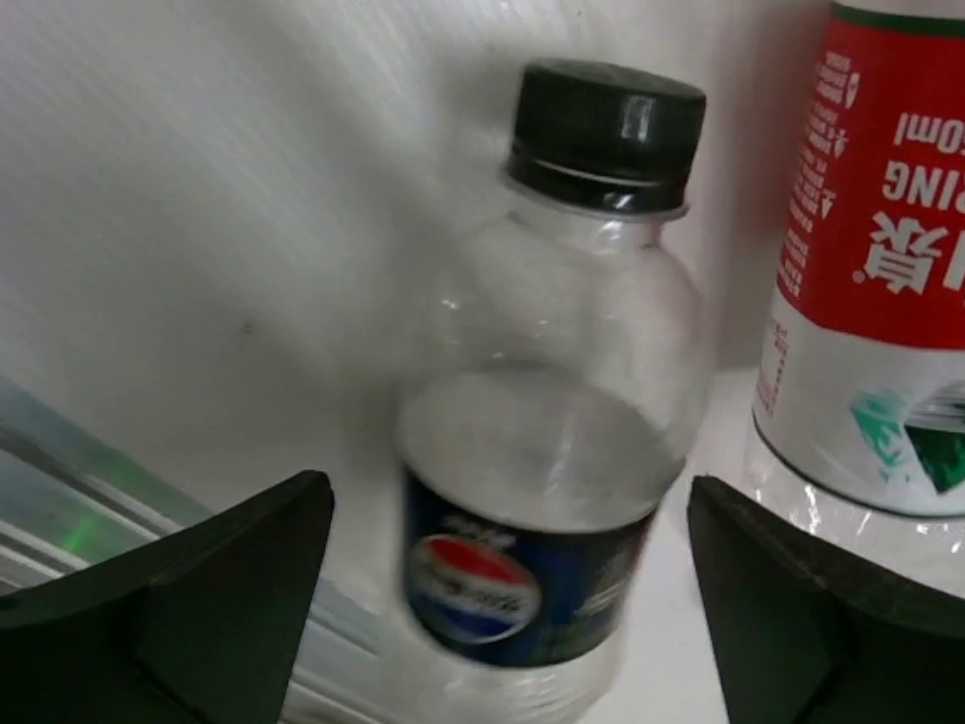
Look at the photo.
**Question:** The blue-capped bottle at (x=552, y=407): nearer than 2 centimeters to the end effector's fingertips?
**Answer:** no

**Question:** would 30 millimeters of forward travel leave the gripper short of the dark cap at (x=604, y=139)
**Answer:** no

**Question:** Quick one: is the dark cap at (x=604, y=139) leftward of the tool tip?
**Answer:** no

